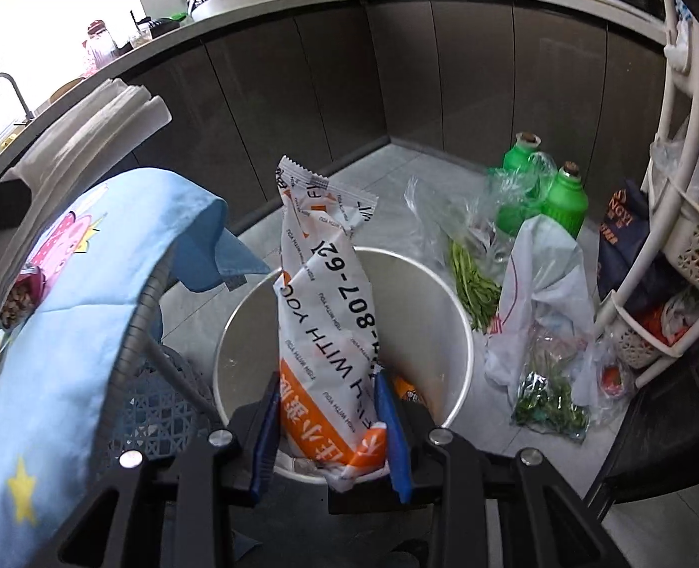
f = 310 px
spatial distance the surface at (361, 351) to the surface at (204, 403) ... 34 cm
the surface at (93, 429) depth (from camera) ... 10 cm
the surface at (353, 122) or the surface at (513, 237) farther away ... The surface at (353, 122)
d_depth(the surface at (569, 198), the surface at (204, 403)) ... 17 cm
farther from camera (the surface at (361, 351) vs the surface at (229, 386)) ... The surface at (229, 386)
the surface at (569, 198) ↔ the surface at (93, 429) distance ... 79 cm
